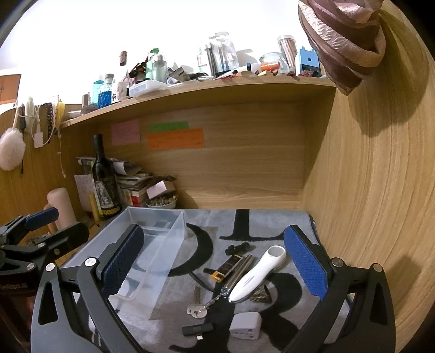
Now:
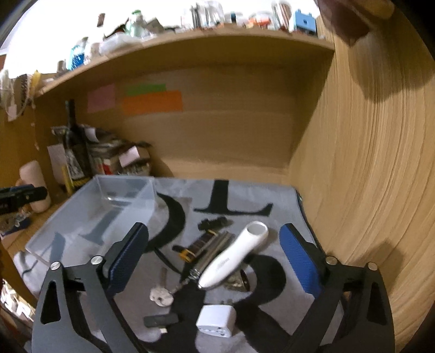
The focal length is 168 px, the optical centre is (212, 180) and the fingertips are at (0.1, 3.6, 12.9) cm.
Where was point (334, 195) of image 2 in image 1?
[341, 216]
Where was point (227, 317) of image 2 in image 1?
[255, 321]
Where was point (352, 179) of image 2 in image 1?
[354, 201]
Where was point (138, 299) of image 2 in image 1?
[176, 313]
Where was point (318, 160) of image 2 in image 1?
[327, 186]
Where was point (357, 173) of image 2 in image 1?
[358, 195]
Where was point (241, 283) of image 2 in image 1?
[264, 295]
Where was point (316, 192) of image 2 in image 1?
[326, 215]
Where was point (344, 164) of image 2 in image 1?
[347, 189]
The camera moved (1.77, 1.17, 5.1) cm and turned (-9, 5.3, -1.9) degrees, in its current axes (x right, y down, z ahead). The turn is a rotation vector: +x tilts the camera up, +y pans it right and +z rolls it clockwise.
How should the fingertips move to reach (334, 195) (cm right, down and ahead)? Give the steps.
Match in image 1: (341, 216)
Lens distortion: too large to triangulate
Depth by eye ≈ 22.0 cm
Right of the camera ≈ 19.7 cm
Down from the camera ≈ 2.3 cm
From the fingertips = (right, down, depth) − fingertips = (19.7, 2.3, 22.0) − (0.1, 3.6, 12.9) = (19.6, -1.3, 9.1) cm
Is that point where the fingertips would close? no
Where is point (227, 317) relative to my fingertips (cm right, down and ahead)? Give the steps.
Match in image 1: (255, 321)
Lens distortion: too large to triangulate
Depth by eye ≈ 13.0 cm
Right of the camera ≈ 1.5 cm
Down from the camera ≈ 14.2 cm
From the fingertips = (right, down, depth) − fingertips = (1.5, 14.2, 13.0) − (0.1, 3.6, 12.9) = (1.4, 10.6, 0.1) cm
Is that point where the fingertips would close? no
